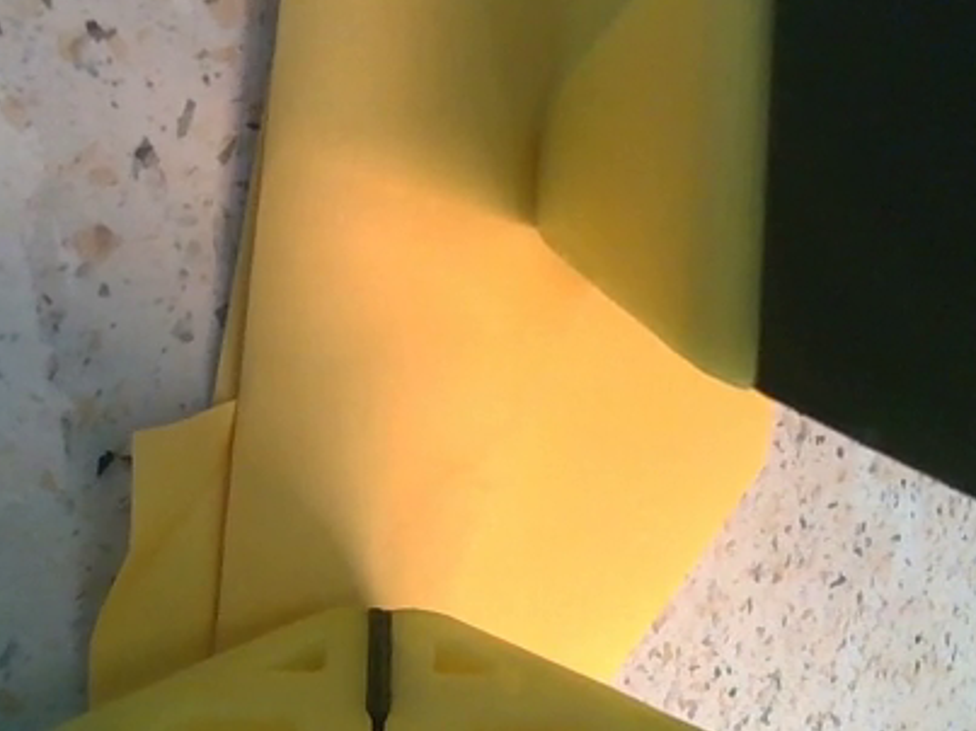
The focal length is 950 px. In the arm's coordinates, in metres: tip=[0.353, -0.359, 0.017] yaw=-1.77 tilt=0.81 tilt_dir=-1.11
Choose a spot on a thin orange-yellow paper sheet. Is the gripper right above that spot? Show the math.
Thin orange-yellow paper sheet: pixel (468, 441)
Going straight down, the gripper lands at: (346, 643)
Offset right in the picture ≈ 0.014 m
Offset up in the picture ≈ 0.020 m
Picture right, in the arm's axes = (cos(yaw), sin(yaw)) = (cos(-1.77), sin(-1.77)) = (-0.198, -0.980)
Picture up, in the arm's axes = (-sin(yaw), cos(yaw)) = (0.980, -0.198)
Move = offset right × picture right + offset up × picture up = 0.014 × (-0.198, -0.980) + 0.020 × (0.980, -0.198) = (0.017, -0.018) m
Target = tip + move = (0.353, -0.359) + (0.017, -0.018) = (0.370, -0.377) m
Length of the move = √(0.017² + (-0.018)²) = 0.025 m
Lined up (within 0.02 m)? 0.025 ≥ 0.02, so no
